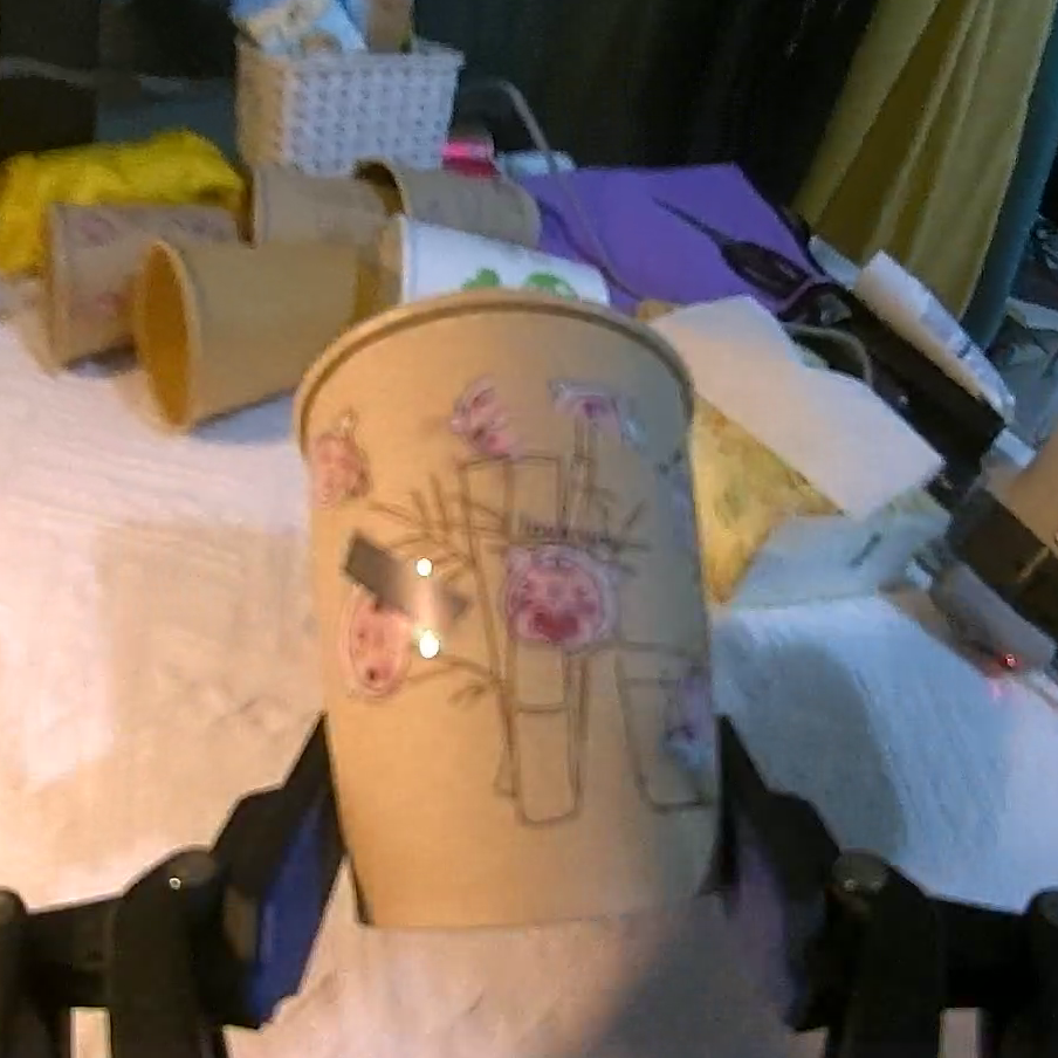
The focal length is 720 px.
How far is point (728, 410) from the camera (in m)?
0.228
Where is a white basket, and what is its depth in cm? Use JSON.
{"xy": [327, 111], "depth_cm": 28.3}
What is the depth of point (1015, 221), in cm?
73.1
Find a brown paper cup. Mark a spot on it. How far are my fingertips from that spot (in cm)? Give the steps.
Where the fingertips would meet: at (517, 746), depth ≈ 13.1 cm
Brown paper cup: at (496, 450), depth ≈ 9.3 cm
Ahead = object depth − fingertip depth = 9.3 − 13.1 = -3.8 cm
Right of the fingertips ≈ -0.3 cm
Down from the fingertips ≈ -4.9 cm
Straight-line distance = √(ahead² + right² + down²) = √((-3.8)² + (-0.3)² + (-4.9)²) = 6.2 cm
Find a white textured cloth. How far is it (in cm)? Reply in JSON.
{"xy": [8, 639], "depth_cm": 17.0}
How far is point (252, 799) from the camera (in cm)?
9.1
